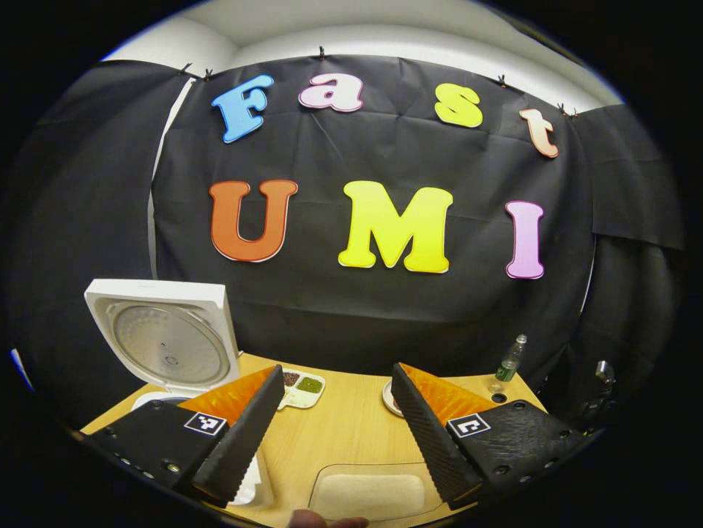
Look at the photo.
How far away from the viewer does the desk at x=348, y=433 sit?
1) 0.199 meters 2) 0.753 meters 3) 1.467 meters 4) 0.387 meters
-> 4
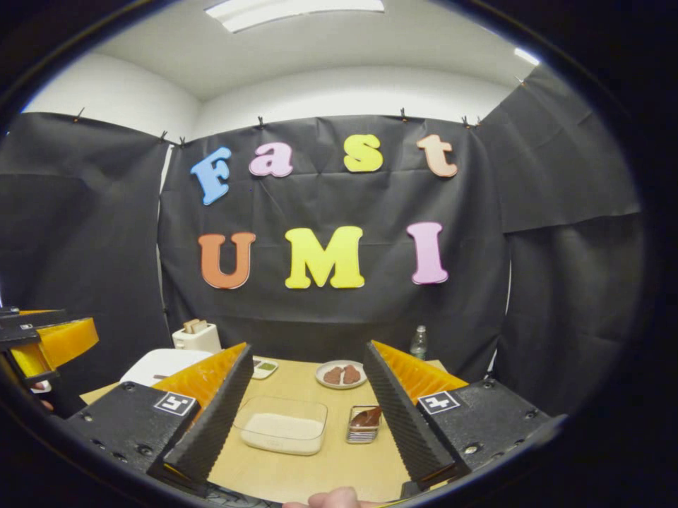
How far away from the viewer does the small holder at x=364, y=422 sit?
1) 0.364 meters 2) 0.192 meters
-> 1
